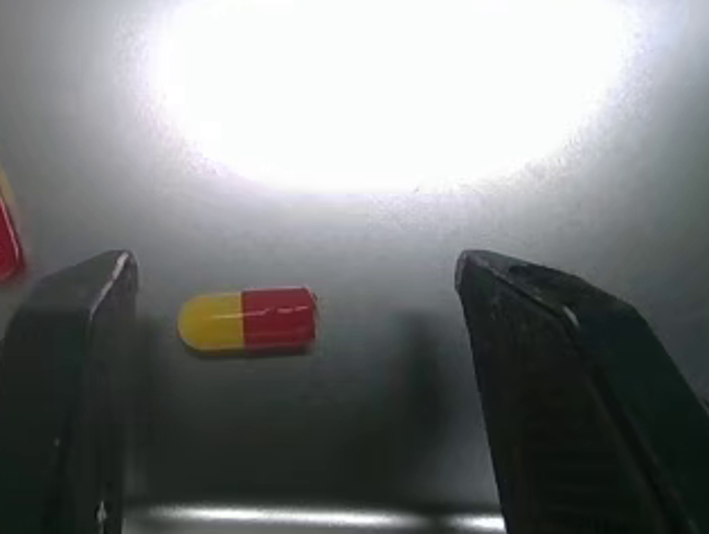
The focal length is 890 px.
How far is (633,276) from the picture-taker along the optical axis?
126 millimetres

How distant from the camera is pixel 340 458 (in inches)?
4.76

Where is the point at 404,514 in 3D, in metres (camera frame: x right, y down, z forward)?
(0.006, 0.032, 0.120)

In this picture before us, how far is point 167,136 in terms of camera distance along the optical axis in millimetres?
125

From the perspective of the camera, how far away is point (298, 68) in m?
0.127

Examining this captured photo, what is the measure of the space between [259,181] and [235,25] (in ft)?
0.078

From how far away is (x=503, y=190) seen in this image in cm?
12.7

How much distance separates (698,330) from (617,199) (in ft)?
0.066

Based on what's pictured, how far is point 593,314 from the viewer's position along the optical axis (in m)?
0.081

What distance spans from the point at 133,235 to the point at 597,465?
7.3cm

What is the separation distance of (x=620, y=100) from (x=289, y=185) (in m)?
0.048

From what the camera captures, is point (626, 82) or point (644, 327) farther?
point (626, 82)

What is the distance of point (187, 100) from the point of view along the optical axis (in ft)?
0.411

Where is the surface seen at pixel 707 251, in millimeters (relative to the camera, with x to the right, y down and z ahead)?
(47, -3, 128)

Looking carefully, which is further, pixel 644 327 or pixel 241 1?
pixel 241 1

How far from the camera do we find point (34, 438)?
0.065 m

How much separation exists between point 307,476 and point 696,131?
0.072 meters

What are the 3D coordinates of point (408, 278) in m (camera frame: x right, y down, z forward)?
(0.007, 0.001, 0.125)

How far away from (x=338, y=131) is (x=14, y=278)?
5.1 centimetres

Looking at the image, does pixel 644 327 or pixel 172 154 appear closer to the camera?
pixel 644 327

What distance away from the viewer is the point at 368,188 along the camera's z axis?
0.411ft
